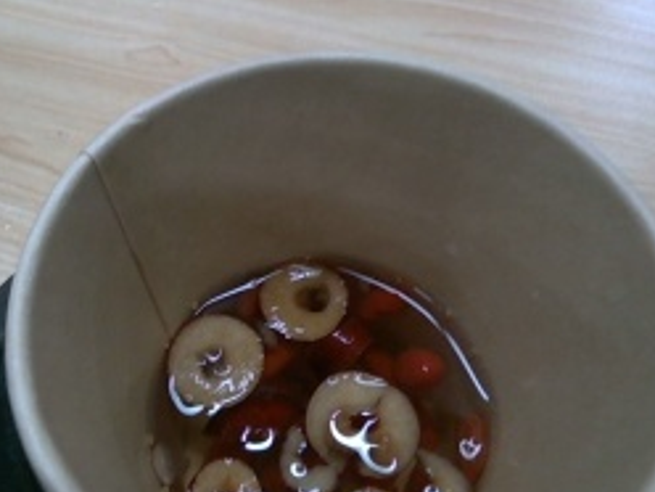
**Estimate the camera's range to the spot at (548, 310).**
About 3.6 inches.

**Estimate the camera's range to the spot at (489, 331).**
About 4.0 inches.

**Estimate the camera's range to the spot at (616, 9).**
About 9.7 inches.

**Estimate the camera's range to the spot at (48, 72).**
About 7.9 inches.

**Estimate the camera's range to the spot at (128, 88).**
About 7.8 inches.

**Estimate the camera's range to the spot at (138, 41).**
About 8.4 inches.

